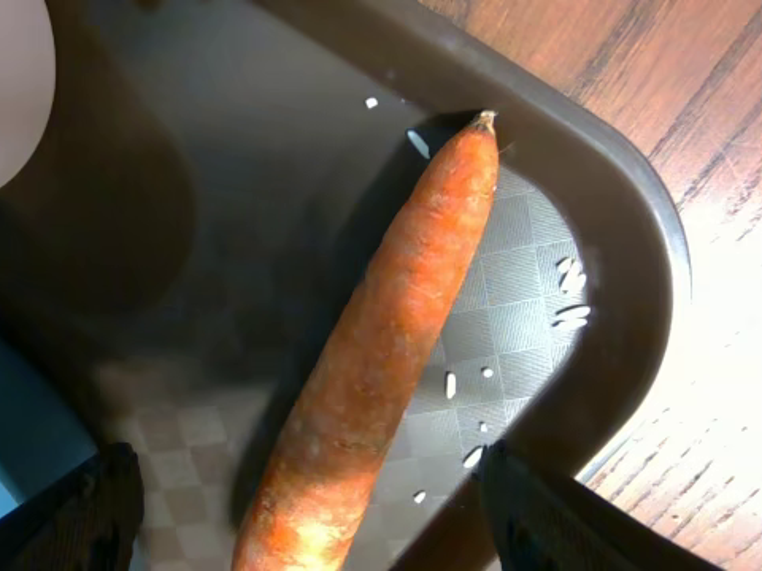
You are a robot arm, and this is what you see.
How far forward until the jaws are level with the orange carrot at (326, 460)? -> About 0.5 inches.
